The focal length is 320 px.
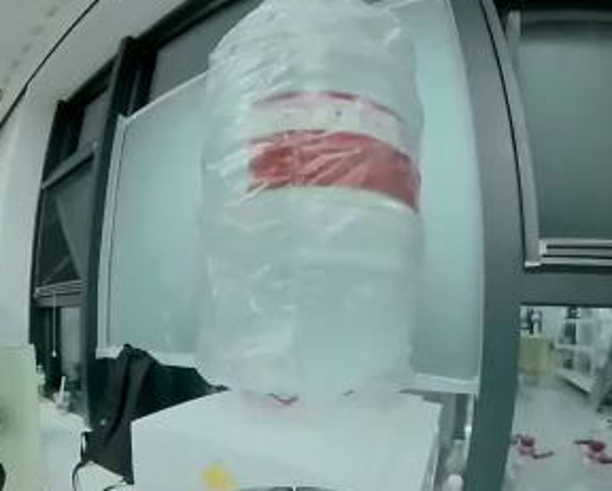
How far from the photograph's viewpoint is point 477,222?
0.740 meters

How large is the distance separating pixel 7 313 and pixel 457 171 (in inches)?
99.53

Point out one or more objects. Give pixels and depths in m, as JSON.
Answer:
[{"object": "dispenser", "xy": [315, 256], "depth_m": 0.263}]

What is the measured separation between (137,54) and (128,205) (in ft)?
3.415

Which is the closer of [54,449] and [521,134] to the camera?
[521,134]

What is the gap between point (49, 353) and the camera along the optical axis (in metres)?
1.706

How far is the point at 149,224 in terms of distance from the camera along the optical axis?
4.435 feet

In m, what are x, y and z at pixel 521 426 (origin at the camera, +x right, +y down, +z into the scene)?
(0.559, 0.424, 0.637)

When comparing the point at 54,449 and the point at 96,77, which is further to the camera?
the point at 96,77

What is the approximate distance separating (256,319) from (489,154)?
2.287ft

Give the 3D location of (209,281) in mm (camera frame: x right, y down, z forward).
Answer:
(-90, 31, 292)

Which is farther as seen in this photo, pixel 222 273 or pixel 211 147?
pixel 211 147

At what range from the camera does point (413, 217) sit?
33.0 cm

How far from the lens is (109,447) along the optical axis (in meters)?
0.882

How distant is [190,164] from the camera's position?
4.242ft

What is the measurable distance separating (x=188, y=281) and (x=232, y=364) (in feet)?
3.246

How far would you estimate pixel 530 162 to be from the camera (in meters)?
0.673

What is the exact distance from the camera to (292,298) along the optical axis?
0.837ft
